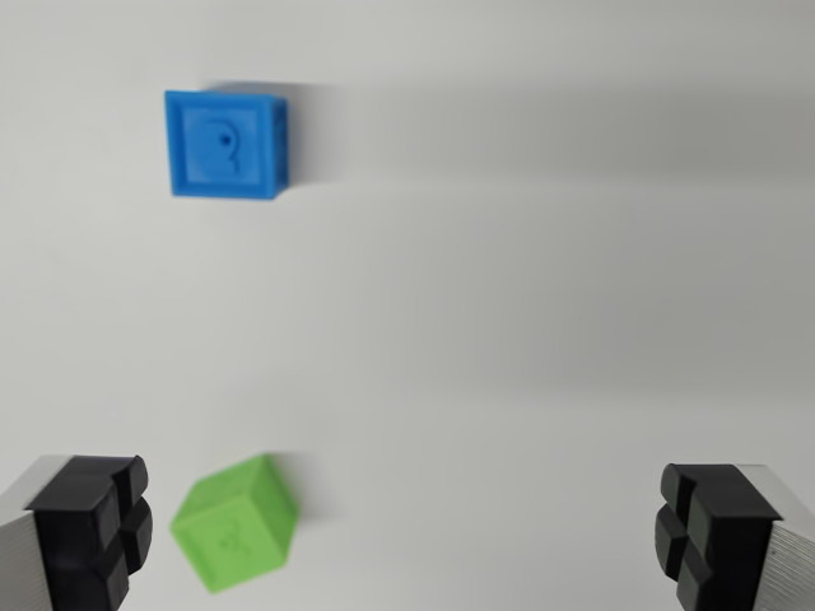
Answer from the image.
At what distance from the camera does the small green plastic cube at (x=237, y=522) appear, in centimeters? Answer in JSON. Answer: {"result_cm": 39.9}
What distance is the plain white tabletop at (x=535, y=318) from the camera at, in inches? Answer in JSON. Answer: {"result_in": 16.6}
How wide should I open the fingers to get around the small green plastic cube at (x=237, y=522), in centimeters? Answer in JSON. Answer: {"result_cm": 7.8}
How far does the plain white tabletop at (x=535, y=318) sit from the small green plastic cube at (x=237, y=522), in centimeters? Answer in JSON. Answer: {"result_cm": 22.7}
